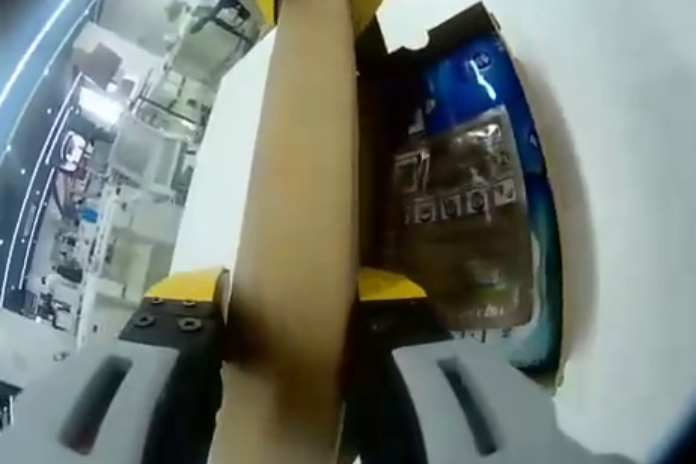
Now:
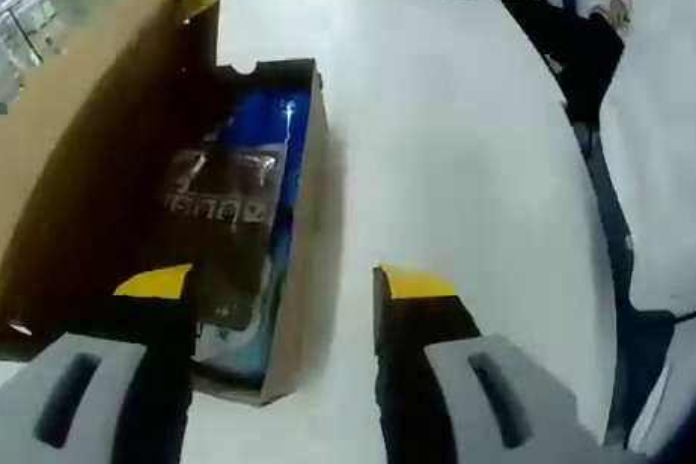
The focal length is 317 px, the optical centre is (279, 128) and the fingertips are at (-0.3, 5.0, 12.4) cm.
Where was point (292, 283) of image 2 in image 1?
[565, 251]
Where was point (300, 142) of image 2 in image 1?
[516, 95]
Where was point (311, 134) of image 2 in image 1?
[523, 82]
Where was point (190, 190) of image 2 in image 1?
[428, 194]
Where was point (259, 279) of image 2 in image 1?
[531, 261]
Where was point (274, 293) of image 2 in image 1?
[547, 268]
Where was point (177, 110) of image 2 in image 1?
[371, 116]
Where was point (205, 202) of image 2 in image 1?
[449, 200]
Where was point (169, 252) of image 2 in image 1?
[430, 267]
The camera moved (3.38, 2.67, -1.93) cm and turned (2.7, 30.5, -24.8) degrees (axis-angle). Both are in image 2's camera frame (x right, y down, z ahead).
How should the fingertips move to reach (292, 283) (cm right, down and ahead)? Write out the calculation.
Match in image 1: (565, 251)
Lens distortion: too large to triangulate
Depth by eye: about 18.8 cm
Right of the camera: about 0.8 cm
Down from the camera: about 10.0 cm
From the fingertips = (right, down, depth) - fingertips = (0.8, 10.0, 18.8) - (-0.3, 5.0, 12.4) = (1.1, 5.0, 6.4) cm
Between the fingers? no
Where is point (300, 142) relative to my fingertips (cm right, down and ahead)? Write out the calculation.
Match in image 1: (516, 95)
Lens distortion: too large to triangulate
Depth by eye: about 27.8 cm
Right of the camera = (x - centre x) * depth / focal length = (300 - 279) * 27.8 / 317 = 1.8 cm
Down from the camera = (y - centre y) * depth / focal length = (142 - 128) * 27.8 / 317 = 1.2 cm
From the fingertips = (right, down, depth) - fingertips = (1.8, 1.2, 27.8) - (-0.3, 5.0, 12.4) = (2.1, -3.8, 15.4) cm
Between the fingers? no
